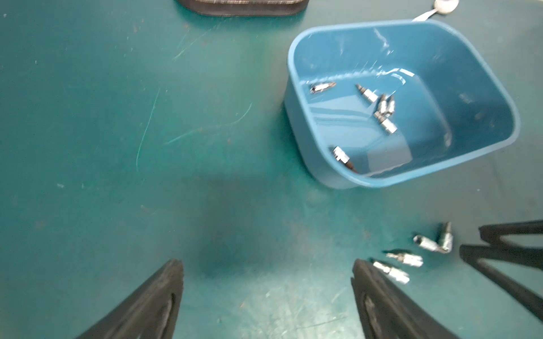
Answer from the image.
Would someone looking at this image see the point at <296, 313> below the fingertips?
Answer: yes
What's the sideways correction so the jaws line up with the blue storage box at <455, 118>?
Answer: 0.246 m right
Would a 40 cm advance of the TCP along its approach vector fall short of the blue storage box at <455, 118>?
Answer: no
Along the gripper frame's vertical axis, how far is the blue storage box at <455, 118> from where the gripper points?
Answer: 0.028 m up
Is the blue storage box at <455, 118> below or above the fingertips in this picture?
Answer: above
